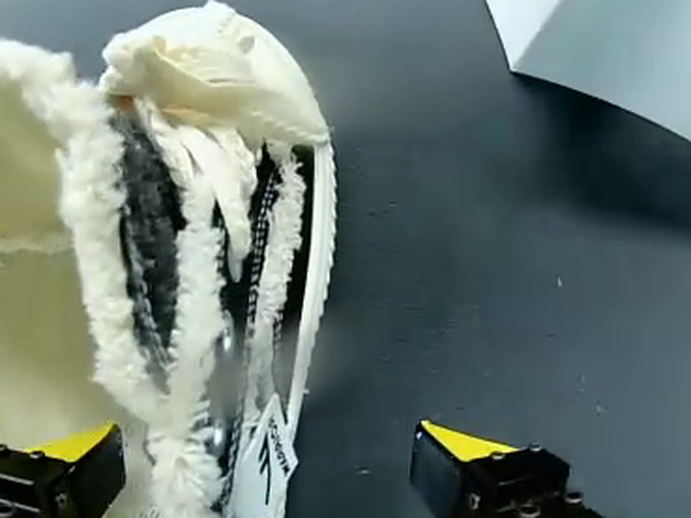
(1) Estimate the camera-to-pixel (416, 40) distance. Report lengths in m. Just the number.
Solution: 0.191
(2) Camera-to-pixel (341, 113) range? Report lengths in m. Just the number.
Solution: 0.176
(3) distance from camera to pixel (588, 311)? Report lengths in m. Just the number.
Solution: 0.171
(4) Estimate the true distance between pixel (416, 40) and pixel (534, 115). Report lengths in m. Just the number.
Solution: 0.075
